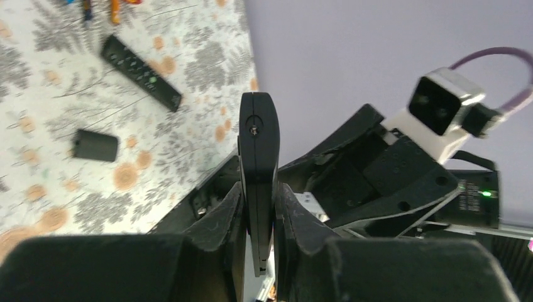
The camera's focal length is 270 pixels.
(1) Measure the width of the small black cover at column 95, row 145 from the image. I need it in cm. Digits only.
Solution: 3.5
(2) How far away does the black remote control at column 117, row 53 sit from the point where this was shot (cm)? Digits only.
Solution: 37.5
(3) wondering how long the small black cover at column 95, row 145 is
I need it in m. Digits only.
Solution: 0.054
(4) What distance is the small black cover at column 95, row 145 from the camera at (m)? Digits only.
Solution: 0.359
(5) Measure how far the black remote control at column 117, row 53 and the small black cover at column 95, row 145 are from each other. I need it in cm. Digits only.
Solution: 13.1
